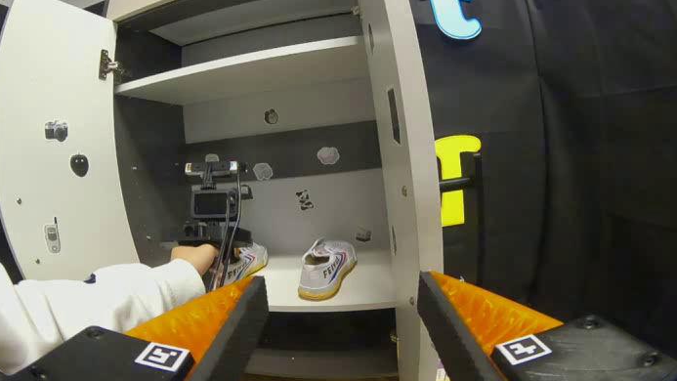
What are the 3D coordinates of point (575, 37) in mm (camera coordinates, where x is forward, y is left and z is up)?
(668, -768, 502)

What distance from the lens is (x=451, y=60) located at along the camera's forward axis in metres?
0.89

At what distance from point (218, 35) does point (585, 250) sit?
133.9 cm

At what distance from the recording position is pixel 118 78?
0.46 m

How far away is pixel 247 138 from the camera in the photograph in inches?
28.60

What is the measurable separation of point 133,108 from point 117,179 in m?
0.17

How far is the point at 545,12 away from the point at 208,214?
122.3 cm

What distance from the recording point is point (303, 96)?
2.303 ft

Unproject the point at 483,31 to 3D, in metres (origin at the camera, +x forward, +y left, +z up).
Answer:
(0.858, -0.505, 0.592)

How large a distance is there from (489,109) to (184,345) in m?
1.06

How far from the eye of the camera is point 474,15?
0.85m

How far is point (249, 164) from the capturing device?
28.97 inches

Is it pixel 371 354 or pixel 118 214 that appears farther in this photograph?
pixel 371 354

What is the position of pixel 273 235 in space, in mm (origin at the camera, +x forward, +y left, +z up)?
(757, 159, -131)

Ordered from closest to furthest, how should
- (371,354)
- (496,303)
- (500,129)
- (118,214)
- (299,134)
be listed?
1. (496,303)
2. (118,214)
3. (371,354)
4. (299,134)
5. (500,129)

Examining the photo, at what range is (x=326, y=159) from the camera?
2.348 ft

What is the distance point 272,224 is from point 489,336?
699 mm

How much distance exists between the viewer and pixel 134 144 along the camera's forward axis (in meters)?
0.53

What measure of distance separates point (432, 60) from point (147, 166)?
882 mm

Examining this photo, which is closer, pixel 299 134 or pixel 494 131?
pixel 299 134

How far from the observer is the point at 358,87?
2.253ft

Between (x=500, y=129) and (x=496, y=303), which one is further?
(x=500, y=129)

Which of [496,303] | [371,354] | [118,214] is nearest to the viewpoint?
[496,303]
